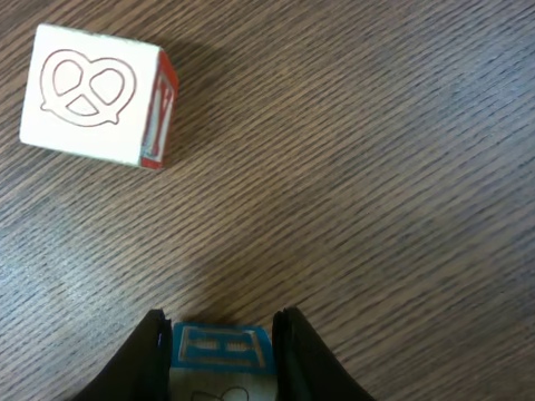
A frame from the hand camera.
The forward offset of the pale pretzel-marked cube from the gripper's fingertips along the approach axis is 19 mm.
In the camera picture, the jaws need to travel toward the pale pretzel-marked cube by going up.
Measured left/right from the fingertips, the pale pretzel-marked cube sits 29 mm left.
